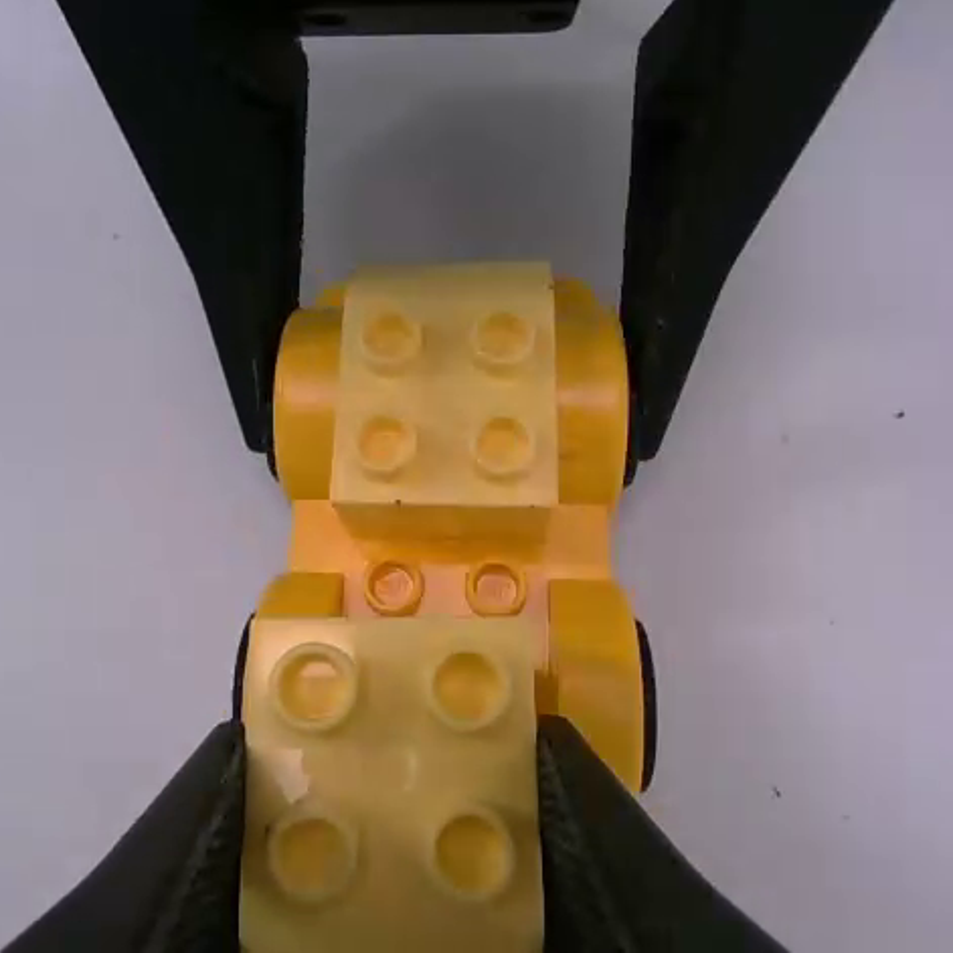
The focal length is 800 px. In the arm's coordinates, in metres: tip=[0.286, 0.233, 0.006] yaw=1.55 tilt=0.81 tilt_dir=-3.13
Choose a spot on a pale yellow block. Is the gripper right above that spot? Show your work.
Pale yellow block: pixel (391, 812)
Spot straight below the gripper: (396, 767)
Gap right in the image ≈ 0.000 m
Gap up in the image ≈ -0.004 m
Image right, in the arm's axes = (cos(yaw), sin(yaw)) = (cos(1.55), sin(1.55)) = (0.021, 1.000)
Image up, in the arm's axes = (-sin(yaw), cos(yaw)) = (-1.000, 0.021)
Move = gap right × image right + gap up × image up = 0.000 × (0.021, 1.000) + (-0.004) × (-1.000, 0.021) = (0.004, 0.000) m
New position = tip + move = (0.286, 0.233) + (0.004, 0.000) = (0.290, 0.233) m
Distance to move = √(0.004² + 0.000²) = 0.004 m
Lined up (within 0.02 m)? 0.004 < 0.02, so yes
